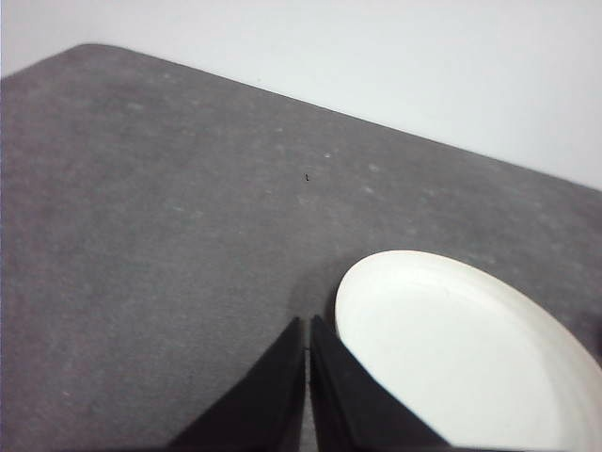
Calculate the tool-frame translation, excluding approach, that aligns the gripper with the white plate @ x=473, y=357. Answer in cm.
12.1 right, 13.0 down
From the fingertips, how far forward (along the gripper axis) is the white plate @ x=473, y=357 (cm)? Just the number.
15.8
